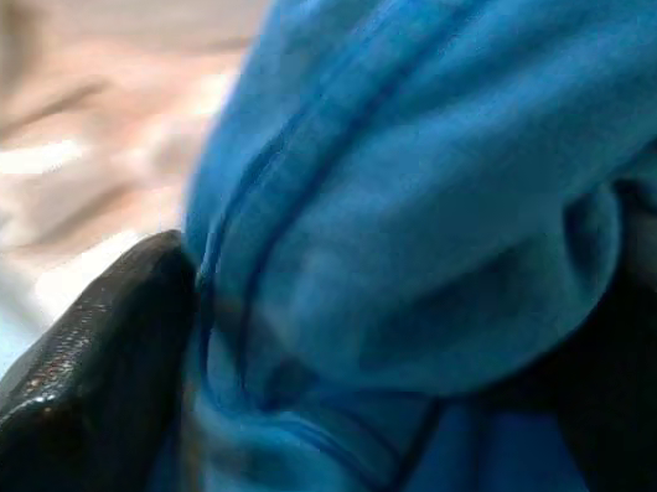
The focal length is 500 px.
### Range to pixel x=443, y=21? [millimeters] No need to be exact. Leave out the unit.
60

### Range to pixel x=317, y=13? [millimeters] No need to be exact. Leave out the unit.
70

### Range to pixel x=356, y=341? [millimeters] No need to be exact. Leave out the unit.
68

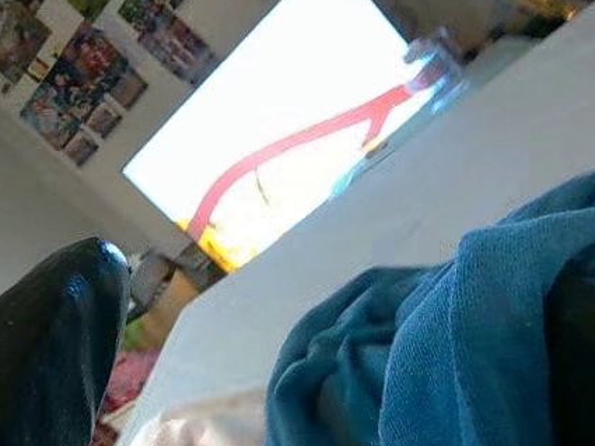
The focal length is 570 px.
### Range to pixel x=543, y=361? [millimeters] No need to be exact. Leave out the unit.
82

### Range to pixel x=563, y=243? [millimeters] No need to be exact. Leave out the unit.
90

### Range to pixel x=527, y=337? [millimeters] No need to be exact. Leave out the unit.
82

